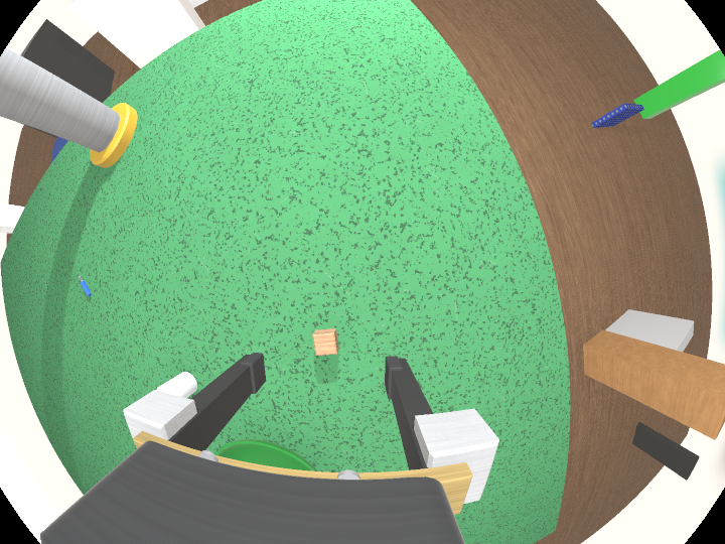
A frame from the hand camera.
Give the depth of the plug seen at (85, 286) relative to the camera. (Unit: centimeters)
21 centimeters
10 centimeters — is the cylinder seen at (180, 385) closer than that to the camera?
nope
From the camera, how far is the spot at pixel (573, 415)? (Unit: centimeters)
114 centimeters
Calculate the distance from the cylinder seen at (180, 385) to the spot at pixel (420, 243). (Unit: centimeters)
26 centimeters
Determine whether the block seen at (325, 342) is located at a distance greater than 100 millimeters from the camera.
yep
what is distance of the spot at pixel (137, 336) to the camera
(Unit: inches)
8 inches
